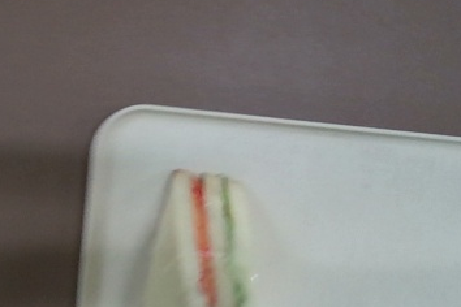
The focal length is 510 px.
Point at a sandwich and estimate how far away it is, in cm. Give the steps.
Location: (201, 298)
Edge pixels: (142, 296), (250, 304)
Span in pixels = √((250 - 142)² + (304 - 296)²) = 108 px
Actual span ≈ 7.2 cm
Depth = focal length · actual span / span in pixels = 510 · 7.2 / 108 = 34.0 cm
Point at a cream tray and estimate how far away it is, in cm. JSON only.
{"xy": [390, 243], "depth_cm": 34.7}
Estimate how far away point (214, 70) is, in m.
0.349
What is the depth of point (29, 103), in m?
0.348
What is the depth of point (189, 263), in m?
0.333
